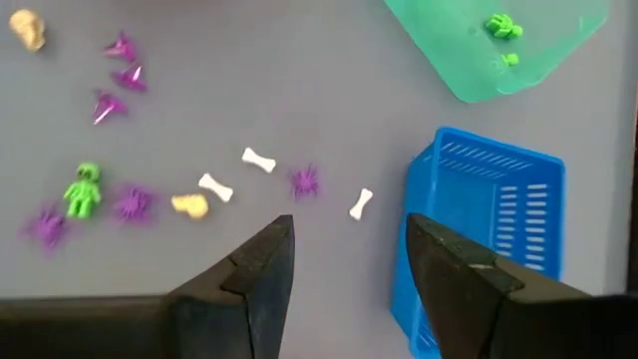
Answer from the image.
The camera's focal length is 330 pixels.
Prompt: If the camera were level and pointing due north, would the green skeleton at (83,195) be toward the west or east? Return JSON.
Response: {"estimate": "west"}

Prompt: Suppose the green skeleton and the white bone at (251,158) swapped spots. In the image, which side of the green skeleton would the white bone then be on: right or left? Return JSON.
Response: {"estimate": "left"}

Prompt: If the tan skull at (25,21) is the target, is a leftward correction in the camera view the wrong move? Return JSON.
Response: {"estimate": "no"}

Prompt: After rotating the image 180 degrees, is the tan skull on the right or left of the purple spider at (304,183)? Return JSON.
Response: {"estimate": "right"}

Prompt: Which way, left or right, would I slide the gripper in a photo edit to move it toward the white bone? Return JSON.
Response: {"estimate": "left"}

